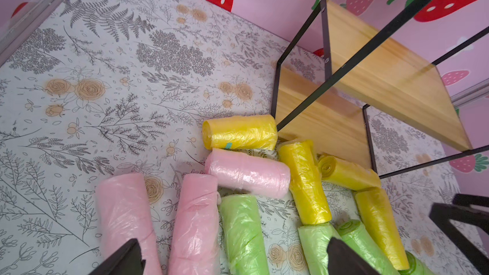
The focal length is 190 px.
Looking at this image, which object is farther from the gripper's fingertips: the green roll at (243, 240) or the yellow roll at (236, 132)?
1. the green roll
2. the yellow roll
2

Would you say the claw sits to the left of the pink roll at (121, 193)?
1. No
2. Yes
1

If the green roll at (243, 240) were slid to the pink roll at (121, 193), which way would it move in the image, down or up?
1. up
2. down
1

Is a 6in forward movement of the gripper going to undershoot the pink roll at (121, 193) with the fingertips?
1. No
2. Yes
1

